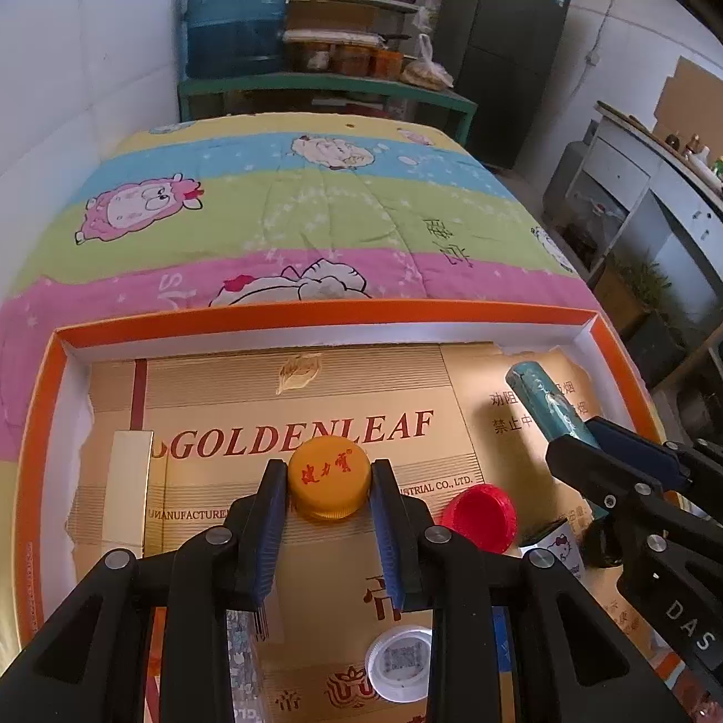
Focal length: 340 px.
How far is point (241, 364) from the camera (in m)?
0.151
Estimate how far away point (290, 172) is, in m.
0.269
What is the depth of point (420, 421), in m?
0.148
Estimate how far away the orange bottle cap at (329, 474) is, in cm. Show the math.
True size ~ 3.2 cm
Edge pixels: (329, 435), (329, 522)
Size in pixels = 522 - 435 = 87 px
Distance from the camera = focal length * true size / size in pixels = 340 * 3.2 / 87 = 12.5 cm
